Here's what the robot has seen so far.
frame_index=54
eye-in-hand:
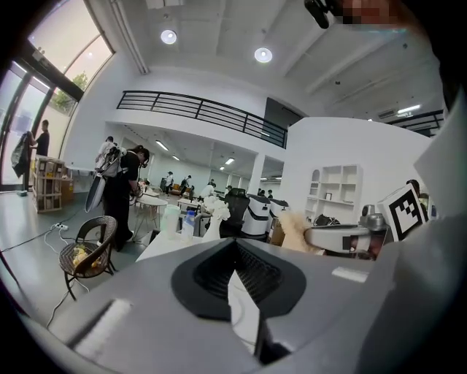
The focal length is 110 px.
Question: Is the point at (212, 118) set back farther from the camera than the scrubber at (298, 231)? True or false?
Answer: True

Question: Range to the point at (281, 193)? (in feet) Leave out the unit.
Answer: 11.0

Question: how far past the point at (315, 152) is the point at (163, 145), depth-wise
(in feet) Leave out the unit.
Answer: 6.9

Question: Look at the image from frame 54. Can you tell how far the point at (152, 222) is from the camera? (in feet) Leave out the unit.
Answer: 7.3

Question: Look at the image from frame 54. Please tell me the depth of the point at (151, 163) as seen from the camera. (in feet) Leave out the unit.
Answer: 18.4

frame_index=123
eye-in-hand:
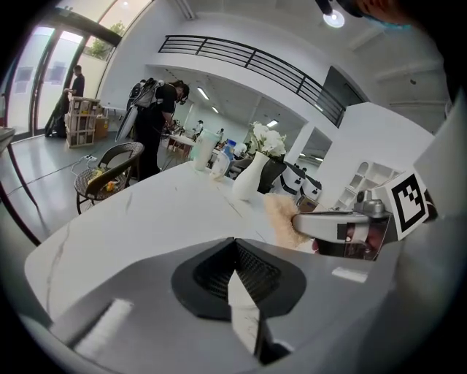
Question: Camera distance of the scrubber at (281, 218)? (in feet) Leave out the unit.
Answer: 0.5

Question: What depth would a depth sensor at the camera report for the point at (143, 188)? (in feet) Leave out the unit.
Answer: 0.8

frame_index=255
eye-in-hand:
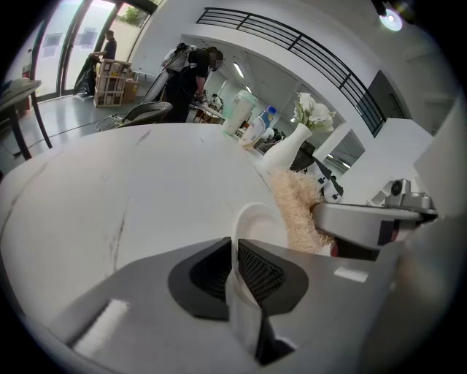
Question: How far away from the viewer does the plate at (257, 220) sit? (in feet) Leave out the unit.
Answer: 0.5

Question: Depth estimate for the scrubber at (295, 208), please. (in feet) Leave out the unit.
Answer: 0.3

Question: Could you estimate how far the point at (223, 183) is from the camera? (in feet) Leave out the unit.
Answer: 0.6

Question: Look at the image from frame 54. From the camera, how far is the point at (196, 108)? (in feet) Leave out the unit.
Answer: 10.0

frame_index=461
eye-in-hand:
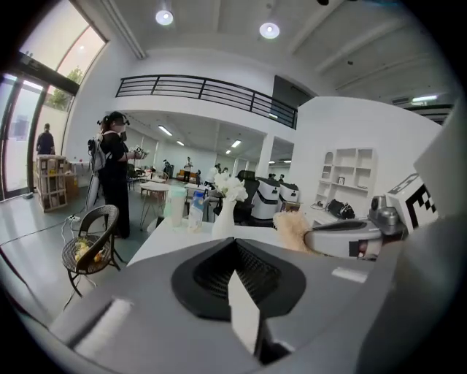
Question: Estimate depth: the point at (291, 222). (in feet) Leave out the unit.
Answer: 0.5

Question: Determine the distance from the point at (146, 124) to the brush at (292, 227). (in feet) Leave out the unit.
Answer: 19.9

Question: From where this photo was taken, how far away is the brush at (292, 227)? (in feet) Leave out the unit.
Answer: 0.5

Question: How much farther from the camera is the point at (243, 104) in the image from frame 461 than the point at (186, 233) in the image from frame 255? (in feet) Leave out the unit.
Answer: 9.4

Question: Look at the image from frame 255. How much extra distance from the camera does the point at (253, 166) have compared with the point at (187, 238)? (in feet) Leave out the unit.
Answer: 0.8

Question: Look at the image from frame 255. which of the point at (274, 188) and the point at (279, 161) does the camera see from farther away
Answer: point at (279, 161)

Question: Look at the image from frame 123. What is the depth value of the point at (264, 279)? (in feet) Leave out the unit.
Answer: 0.2

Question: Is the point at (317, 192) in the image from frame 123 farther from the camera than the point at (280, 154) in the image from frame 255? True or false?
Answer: True

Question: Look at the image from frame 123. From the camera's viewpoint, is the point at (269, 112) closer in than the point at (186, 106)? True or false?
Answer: True

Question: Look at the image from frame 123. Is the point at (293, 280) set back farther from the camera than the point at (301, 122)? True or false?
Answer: False

